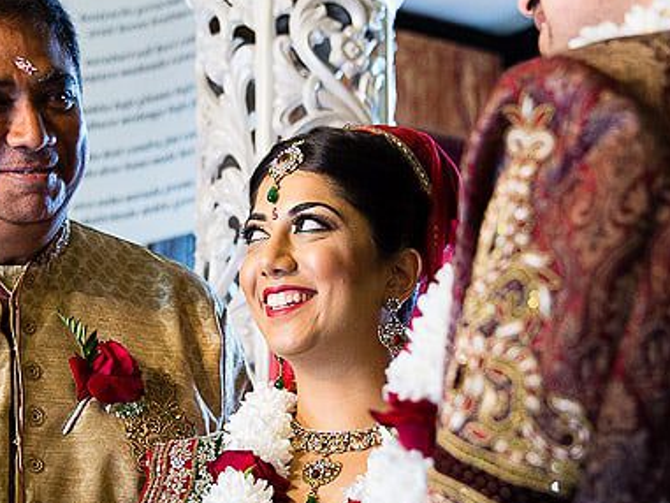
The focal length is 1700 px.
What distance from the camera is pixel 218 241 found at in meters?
3.99

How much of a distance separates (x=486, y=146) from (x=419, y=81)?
6673 millimetres

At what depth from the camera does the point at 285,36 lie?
4.05 m

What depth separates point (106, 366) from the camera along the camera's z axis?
7.89 ft

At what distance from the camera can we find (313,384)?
2.38 m

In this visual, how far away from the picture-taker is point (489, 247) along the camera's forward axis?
1.37 m

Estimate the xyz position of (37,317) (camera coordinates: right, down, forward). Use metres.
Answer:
(-0.44, 0.10, 2.47)

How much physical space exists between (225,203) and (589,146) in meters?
2.74

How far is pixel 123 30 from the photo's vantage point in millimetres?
6754

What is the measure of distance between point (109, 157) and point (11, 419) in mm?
4437

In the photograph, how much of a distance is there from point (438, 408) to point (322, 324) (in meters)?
0.84

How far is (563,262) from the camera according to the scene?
1307 millimetres

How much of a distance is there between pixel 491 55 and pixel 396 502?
705 centimetres

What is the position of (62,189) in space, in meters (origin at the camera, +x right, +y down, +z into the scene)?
(-0.40, -0.09, 2.51)

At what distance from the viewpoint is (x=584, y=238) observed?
1.30 meters

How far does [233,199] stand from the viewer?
4025 millimetres

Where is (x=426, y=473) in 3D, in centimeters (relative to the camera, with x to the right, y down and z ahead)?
(8, 19, 146)
